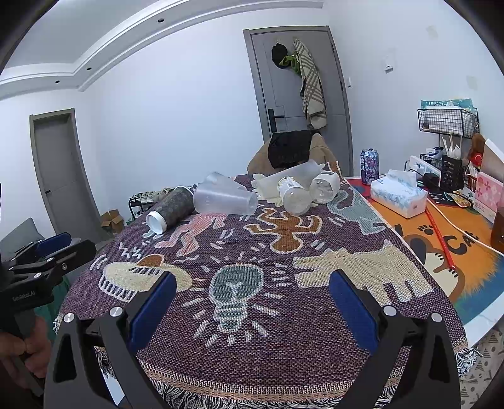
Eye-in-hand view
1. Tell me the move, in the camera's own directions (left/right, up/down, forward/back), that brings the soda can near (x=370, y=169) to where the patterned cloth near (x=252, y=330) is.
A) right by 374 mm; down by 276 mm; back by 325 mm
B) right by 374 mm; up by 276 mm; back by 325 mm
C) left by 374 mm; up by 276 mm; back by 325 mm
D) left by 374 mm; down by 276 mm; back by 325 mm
D) left by 374 mm; down by 276 mm; back by 325 mm
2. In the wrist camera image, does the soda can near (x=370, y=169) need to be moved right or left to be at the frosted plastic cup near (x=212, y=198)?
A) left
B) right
A) left
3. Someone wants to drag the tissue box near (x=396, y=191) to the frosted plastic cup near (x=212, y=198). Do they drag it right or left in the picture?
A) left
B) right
A) left
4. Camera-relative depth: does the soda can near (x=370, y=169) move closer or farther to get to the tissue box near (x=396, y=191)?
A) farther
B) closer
B) closer
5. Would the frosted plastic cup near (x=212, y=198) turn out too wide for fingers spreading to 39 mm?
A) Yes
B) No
A) Yes
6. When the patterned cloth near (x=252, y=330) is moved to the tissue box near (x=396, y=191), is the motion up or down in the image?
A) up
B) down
A) up
